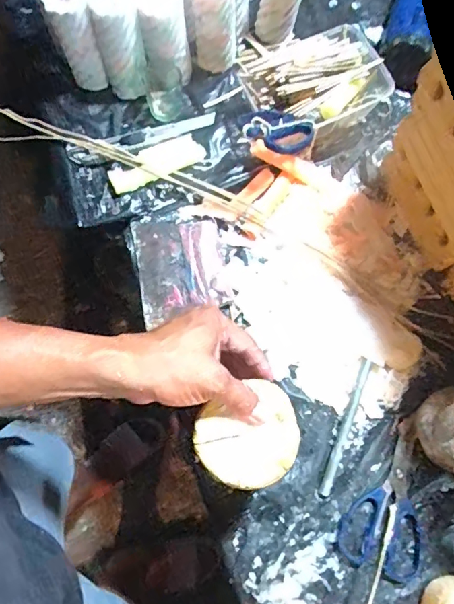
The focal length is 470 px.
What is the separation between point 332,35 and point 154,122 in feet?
0.816

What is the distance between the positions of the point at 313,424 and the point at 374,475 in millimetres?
86

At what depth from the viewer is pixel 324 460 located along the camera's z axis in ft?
1.748

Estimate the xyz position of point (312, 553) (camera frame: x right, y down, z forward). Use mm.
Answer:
(93, 274, 513)

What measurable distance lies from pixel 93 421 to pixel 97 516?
0.229 meters

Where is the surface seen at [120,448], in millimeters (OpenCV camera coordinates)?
(-268, 372, 1191)

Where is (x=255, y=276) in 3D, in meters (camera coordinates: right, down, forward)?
(0.035, -0.032, 0.584)

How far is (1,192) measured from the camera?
139.6 centimetres

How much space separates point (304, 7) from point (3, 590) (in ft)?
2.571

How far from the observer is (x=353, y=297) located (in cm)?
55.9

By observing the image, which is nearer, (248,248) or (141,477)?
(248,248)

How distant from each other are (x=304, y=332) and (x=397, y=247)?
0.155 m

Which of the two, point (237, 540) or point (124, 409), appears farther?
point (124, 409)

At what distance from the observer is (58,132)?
62.0 centimetres

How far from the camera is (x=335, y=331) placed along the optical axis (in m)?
0.557

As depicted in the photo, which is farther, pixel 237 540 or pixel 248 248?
pixel 248 248

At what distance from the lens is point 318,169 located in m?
0.614

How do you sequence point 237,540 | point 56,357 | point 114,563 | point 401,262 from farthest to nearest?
1. point 114,563
2. point 401,262
3. point 237,540
4. point 56,357

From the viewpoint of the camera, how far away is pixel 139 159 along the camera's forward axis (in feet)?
1.971

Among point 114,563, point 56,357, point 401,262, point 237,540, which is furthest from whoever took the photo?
point 114,563

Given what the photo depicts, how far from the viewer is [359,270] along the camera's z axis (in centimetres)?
55.8

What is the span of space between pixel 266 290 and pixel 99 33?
36.5 cm

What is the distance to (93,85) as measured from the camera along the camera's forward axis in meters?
0.626
